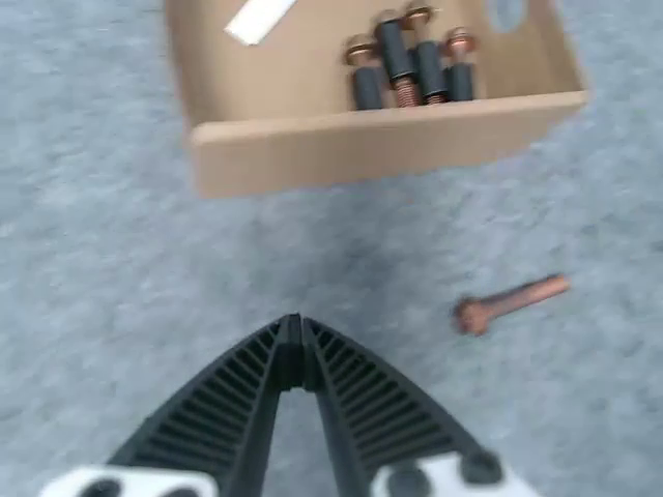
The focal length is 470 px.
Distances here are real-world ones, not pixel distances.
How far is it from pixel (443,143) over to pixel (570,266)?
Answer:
A string stretched from pixel (443,143) to pixel (570,266) would measure 11.7 centimeters.
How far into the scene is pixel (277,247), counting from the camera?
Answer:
Pixel (277,247) lies at roughly 24.4 centimeters from the camera.
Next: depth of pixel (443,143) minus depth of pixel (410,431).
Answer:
The front-to-back separation from pixel (410,431) back to pixel (443,143) is 15.2 centimeters.
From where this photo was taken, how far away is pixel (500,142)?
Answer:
The range from the camera to pixel (500,142) is 25.3 centimeters.
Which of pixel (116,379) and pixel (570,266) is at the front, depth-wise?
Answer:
From the camera's viewpoint, the closer of pixel (116,379) and pixel (570,266) is pixel (116,379).
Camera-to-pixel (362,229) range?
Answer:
Looking through the camera, pixel (362,229) is about 25.8 centimeters away.
